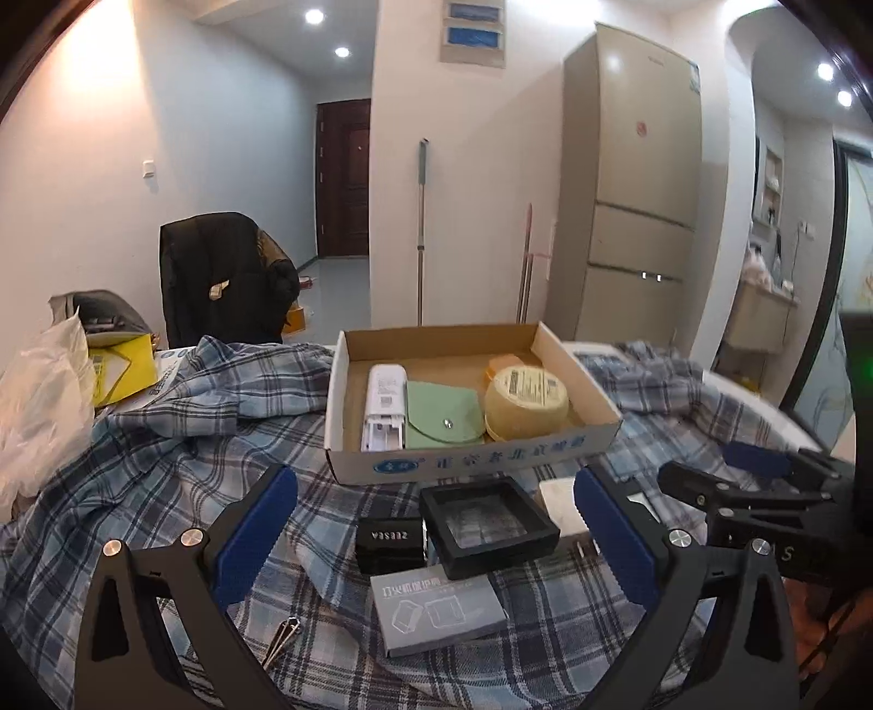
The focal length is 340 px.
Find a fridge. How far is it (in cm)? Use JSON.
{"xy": [633, 181], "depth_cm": 96.4}
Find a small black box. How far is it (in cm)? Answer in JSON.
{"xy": [390, 541], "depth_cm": 16.8}
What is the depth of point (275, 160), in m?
2.537
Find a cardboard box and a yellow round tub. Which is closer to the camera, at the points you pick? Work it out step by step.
Cardboard box: pixel (568, 361), depth ~ 33.7 cm
Yellow round tub: pixel (527, 402), depth ~ 25.5 cm
Depths: 25.5 < 33.7
Closer: yellow round tub
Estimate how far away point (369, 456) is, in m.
0.218
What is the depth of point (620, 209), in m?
1.033
